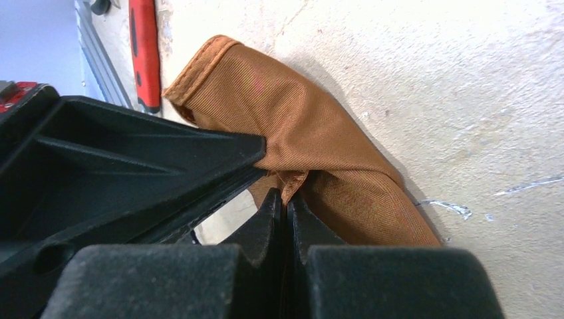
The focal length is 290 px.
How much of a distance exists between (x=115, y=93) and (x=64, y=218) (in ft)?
1.23

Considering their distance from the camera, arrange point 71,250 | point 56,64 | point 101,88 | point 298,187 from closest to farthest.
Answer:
point 71,250 → point 298,187 → point 101,88 → point 56,64

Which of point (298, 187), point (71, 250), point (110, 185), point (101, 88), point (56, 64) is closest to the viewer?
point (71, 250)

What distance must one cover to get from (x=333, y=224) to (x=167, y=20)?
215 mm

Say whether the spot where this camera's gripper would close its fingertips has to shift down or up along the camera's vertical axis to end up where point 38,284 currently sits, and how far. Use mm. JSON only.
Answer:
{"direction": "down", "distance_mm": 17}

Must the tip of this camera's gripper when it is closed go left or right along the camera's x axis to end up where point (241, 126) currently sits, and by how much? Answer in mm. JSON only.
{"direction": "left", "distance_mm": 18}

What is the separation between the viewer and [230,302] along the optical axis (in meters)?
0.03

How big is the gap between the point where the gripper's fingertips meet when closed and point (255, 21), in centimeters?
9.4

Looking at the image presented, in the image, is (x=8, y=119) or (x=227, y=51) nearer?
(x=8, y=119)

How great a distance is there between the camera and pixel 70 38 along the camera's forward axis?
476 mm

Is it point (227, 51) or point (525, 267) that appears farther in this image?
point (227, 51)

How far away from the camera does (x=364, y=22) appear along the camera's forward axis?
0.360ft

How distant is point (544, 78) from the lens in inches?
3.00

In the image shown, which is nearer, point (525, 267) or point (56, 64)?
point (525, 267)

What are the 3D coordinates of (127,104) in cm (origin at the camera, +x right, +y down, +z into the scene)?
(-20.9, -7.8, 37.4)

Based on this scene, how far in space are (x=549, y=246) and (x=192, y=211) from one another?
116mm

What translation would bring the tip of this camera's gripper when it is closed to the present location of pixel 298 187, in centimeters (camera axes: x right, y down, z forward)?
(0.7, -0.5, -2.5)

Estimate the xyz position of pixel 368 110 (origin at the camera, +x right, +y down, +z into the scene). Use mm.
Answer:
(33, -22, 118)

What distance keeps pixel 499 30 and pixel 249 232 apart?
0.09m

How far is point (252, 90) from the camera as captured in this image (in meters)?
0.12

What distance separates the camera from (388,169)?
0.11 m

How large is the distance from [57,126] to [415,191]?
0.444 feet

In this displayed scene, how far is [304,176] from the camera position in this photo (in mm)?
123

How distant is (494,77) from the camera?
8.4 cm

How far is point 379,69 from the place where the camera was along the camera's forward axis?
0.11 meters

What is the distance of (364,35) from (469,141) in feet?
0.18

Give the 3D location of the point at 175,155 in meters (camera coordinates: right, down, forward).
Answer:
(-0.044, -0.003, 0.114)
